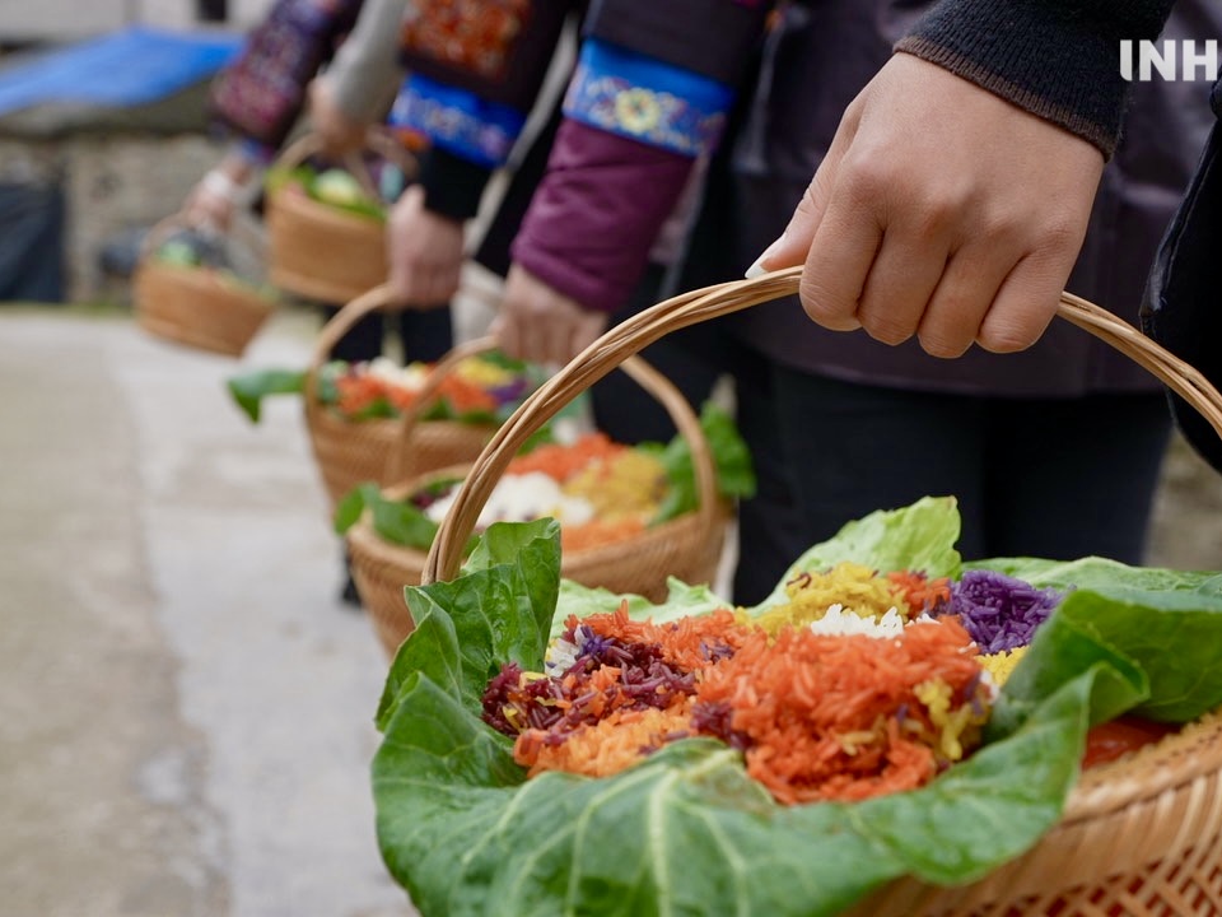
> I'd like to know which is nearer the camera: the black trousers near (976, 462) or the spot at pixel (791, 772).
spot at pixel (791, 772)
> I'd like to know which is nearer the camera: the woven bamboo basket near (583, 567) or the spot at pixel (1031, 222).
spot at pixel (1031, 222)
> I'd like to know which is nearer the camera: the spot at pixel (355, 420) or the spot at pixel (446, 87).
spot at pixel (446, 87)
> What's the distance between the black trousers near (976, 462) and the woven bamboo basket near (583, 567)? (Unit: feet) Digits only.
1.4
